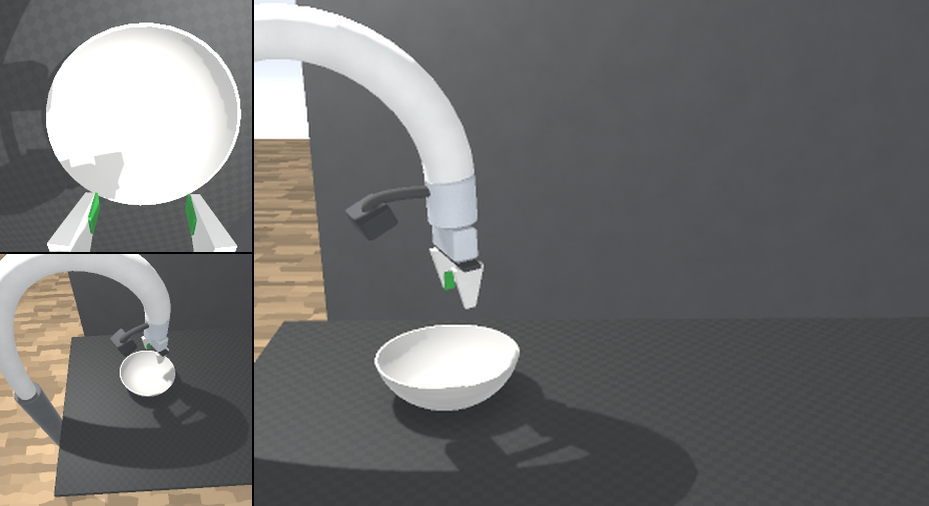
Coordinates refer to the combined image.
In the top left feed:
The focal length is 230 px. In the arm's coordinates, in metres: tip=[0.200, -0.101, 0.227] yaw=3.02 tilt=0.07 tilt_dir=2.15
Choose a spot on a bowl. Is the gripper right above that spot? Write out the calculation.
Bowl: at (143, 114)
Going straight down, the gripper lands at: (138, 122)
Error right in the picture ≈ 0.006 m
Error up in the picture ≈ 0.011 m
Picture right, in the arm's axes = (cos(yaw), sin(yaw)) = (cos(3.02), sin(3.02)) = (-0.993, 0.121)
Picture up, in the arm's axes = (-sin(yaw), cos(yaw)) = (-0.121, -0.993)
Move = error right · picture right + error up · picture up = 0.006 · (-0.993, 0.121) + 0.011 · (-0.121, -0.993) = (-0.007, -0.010) m
Target = tip + move = (0.200, -0.101) + (-0.007, -0.010) = (0.193, -0.111) m
Distance to move = √((-0.007)² + (-0.010)²) = 0.012 m
Lined up (within 0.02 m)? 0.012 < 0.02, so yes
